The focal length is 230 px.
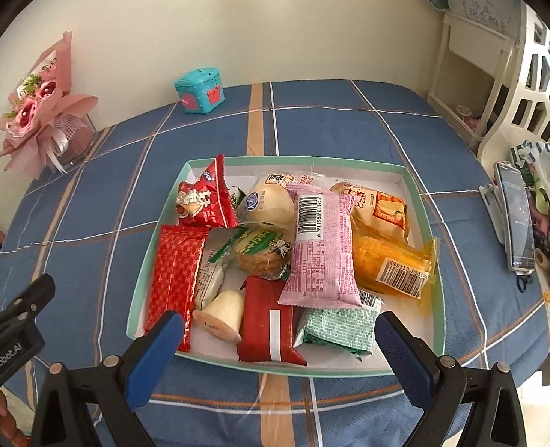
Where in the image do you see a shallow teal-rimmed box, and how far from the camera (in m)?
(424,222), 0.213 m

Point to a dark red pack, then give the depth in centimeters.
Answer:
(267, 321), 17.2 centimeters

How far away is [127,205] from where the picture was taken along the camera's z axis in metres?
0.302

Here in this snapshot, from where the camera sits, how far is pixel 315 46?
0.423 meters

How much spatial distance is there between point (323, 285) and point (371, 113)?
0.377m

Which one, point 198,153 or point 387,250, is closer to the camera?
point 387,250

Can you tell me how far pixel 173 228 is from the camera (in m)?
0.217

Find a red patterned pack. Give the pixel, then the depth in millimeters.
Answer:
(174, 269), 197 millimeters

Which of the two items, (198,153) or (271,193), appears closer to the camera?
(271,193)

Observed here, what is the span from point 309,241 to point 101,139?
2.070ft

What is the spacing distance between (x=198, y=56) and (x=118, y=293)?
20.35 inches

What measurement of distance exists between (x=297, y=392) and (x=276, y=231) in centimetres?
14.7

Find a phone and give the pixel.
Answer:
[515, 220]

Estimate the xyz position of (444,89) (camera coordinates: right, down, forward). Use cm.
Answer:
(47.3, -39.4, 43.9)

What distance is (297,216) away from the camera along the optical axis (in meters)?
0.180

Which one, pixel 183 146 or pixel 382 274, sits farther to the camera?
pixel 183 146

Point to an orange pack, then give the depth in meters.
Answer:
(389, 259), 0.170 meters

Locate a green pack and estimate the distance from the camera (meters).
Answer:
(335, 327), 0.164 meters

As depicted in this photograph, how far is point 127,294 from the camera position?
0.222 m

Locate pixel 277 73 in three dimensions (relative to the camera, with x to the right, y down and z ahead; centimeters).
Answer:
(0.5, -36.7, 47.7)

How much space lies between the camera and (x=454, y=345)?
0.157m

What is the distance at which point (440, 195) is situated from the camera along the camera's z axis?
26.4 centimetres

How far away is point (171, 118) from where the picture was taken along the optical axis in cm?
43.9
